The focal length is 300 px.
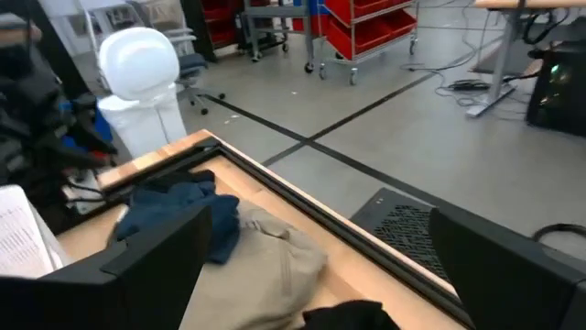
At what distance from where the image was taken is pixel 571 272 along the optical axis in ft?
0.204

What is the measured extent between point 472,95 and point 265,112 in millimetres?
1832

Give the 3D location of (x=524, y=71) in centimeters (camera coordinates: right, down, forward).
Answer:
(200.1, -83.2, 255.6)

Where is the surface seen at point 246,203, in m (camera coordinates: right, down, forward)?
(-0.089, 0.070, 0.565)

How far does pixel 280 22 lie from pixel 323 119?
2259mm

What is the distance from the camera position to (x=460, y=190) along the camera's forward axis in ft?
5.332

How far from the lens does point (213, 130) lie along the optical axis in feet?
8.634

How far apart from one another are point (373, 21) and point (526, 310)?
140.64 inches

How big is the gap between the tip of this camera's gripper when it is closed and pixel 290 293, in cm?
31.2

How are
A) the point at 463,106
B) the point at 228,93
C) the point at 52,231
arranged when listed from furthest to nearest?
the point at 228,93
the point at 463,106
the point at 52,231

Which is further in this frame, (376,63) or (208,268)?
(376,63)

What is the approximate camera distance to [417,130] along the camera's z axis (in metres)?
2.199

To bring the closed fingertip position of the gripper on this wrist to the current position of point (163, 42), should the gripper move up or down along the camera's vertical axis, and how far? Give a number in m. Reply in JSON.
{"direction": "up", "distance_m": 0.718}

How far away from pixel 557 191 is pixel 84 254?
6.632 feet

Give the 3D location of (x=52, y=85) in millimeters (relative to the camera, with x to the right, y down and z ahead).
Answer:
(-333, -112, 406)

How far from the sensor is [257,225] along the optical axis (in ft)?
1.630

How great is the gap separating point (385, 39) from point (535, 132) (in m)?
1.828

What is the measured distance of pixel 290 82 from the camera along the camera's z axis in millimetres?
3450

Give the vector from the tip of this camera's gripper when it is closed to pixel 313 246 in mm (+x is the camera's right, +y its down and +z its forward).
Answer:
(20, 105, 356)

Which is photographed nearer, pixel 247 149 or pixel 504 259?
pixel 504 259

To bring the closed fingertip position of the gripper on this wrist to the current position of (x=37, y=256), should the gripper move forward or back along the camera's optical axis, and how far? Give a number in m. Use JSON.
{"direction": "forward", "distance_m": 0.149}

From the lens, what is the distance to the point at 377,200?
0.772 metres

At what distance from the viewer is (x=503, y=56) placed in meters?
2.161

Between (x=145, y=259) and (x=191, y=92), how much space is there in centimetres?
349.9

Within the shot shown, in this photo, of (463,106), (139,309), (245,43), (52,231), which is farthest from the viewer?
(245,43)

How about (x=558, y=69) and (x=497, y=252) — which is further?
(x=558, y=69)

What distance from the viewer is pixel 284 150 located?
2.198m
